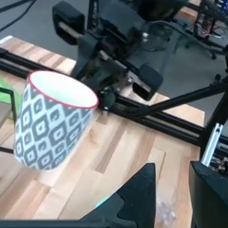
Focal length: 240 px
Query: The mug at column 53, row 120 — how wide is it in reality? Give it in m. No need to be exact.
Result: 0.08
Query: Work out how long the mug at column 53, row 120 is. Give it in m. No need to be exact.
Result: 0.13
